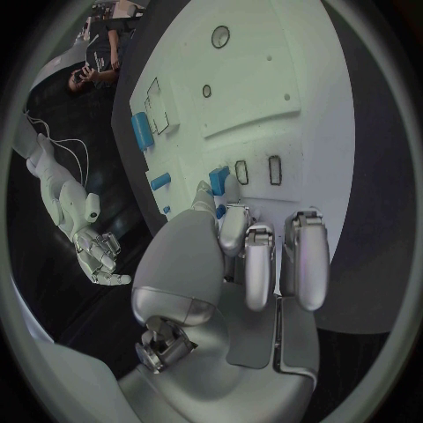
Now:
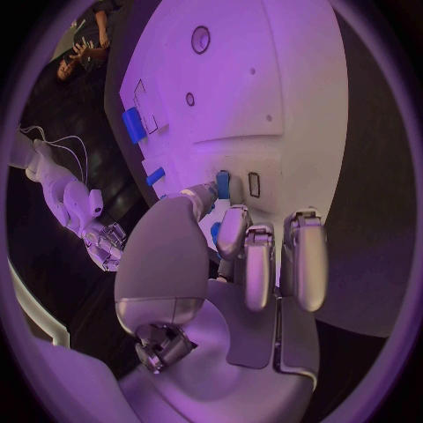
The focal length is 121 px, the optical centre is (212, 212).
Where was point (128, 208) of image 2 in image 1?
[126, 231]
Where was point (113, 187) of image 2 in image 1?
[112, 209]
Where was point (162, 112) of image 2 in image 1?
[174, 111]
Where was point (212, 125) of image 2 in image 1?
[229, 112]
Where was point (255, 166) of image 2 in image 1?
[275, 148]
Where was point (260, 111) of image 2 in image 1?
[278, 91]
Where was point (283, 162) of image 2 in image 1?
[302, 142]
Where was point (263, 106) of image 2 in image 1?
[281, 86]
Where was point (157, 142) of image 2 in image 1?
[164, 147]
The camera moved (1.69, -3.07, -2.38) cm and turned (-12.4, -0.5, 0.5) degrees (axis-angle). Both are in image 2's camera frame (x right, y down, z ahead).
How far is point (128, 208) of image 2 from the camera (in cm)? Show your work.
In image 1: (126, 231)
Lens distortion: too large to triangulate
Estimated depth ≈ 106.4 cm
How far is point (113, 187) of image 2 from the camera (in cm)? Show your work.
In image 1: (112, 209)
Lens distortion: too large to triangulate
Estimated depth ≈ 88.4 cm
